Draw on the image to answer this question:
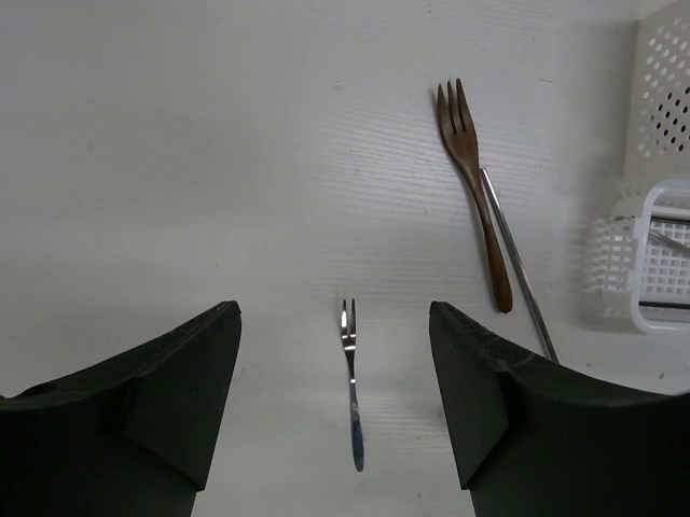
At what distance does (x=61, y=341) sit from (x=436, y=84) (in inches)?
11.43

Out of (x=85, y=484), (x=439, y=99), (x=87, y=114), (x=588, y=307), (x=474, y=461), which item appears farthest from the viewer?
(x=588, y=307)

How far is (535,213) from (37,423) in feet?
1.03

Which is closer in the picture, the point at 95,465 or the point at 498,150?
the point at 95,465

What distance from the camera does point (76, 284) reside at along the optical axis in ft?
0.83

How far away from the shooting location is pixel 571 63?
0.988 feet

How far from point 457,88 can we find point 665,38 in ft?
0.48

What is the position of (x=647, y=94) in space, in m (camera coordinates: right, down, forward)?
(0.214, -0.122, 0.299)

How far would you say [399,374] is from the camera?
11.68 inches

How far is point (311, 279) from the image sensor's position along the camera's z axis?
279 mm

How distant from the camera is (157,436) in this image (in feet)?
0.28

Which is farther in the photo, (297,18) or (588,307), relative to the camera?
(588,307)

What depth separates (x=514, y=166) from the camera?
0.30 metres

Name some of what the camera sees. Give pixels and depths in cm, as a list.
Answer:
- small silvery fork (352, 382): 29.0 cm
- brown fork (475, 183): 29.0 cm
- silvery chopstick (518, 264): 30.4 cm

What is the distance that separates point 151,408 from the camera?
0.276ft

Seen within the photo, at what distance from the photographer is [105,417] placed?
0.07m

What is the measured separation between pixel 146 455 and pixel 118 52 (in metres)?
0.25

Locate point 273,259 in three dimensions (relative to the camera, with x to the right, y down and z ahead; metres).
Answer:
(-0.048, -0.004, 0.274)
